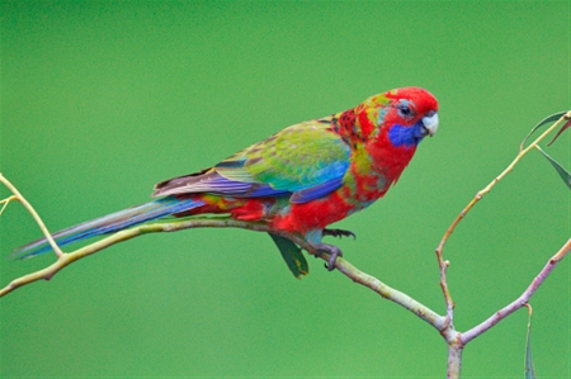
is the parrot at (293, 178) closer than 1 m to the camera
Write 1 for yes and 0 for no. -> 1
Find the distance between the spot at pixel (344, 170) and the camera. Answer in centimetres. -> The camera is 78.8 cm from the spot at pixel (344, 170).
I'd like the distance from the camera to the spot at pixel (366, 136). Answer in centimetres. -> Around 78.9 cm.
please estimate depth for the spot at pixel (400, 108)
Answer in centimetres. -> About 76.4 cm.
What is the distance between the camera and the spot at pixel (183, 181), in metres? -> 0.751 m or so.
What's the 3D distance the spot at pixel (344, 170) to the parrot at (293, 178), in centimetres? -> Roughly 4.0 cm.
